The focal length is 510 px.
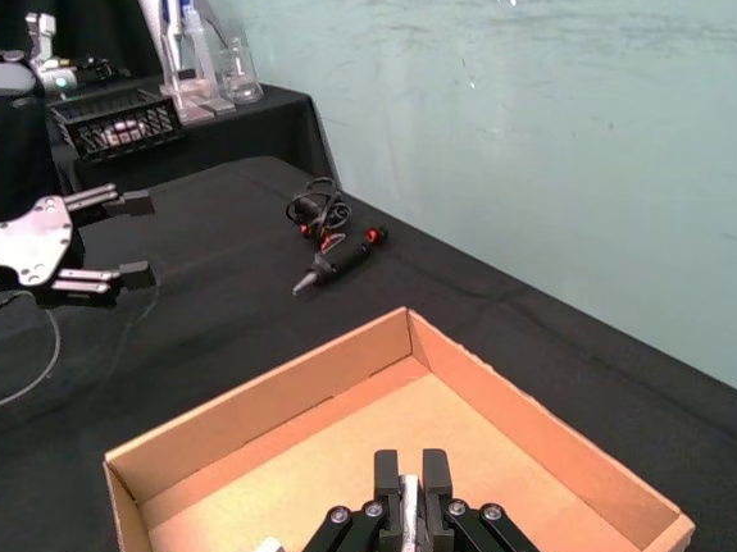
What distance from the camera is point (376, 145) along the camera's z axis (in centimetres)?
110.8

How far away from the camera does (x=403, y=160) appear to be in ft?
3.403

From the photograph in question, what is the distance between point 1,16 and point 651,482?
2.742 meters

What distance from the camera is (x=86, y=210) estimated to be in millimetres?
379

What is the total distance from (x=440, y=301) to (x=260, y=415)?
178mm

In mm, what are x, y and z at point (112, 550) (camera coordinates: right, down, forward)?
(-137, 147, 266)

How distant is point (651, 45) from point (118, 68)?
4.173 ft

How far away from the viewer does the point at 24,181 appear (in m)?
2.094

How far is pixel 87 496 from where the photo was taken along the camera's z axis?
299mm

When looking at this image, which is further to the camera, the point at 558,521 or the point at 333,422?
the point at 333,422

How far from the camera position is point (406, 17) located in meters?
0.853

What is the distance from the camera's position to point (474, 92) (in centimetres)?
78.1

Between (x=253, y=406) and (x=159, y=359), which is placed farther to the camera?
(x=159, y=359)

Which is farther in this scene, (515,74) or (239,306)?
(515,74)

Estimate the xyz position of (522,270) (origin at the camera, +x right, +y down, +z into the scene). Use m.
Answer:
(0.259, -0.008, 0.849)

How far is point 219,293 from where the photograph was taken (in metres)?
0.480

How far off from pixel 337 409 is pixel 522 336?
0.144 meters
